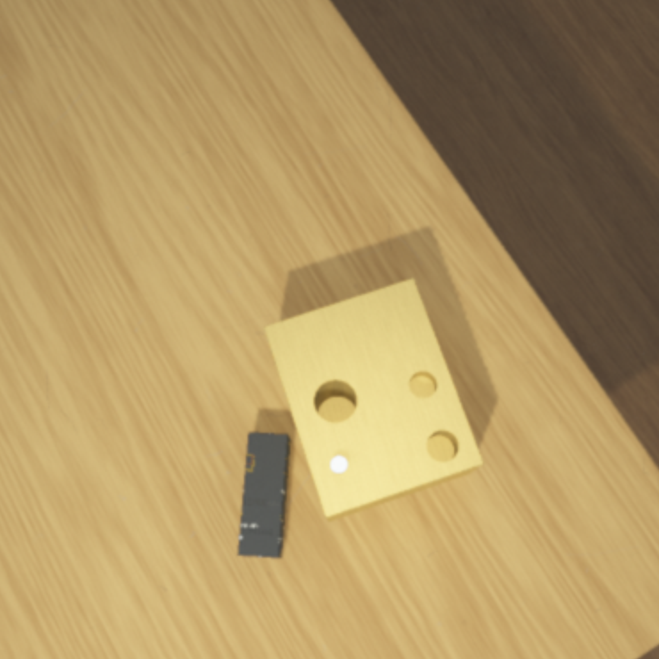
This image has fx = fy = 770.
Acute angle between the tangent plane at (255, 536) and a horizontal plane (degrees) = 0
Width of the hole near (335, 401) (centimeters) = 3
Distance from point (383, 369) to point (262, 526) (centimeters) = 14
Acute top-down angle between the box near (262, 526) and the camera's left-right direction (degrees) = 86
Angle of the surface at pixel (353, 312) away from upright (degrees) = 90
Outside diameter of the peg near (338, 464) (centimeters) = 1
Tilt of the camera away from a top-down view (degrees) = 17
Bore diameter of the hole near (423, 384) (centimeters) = 2
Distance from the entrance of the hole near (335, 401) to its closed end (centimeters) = 6
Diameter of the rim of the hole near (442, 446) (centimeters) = 2
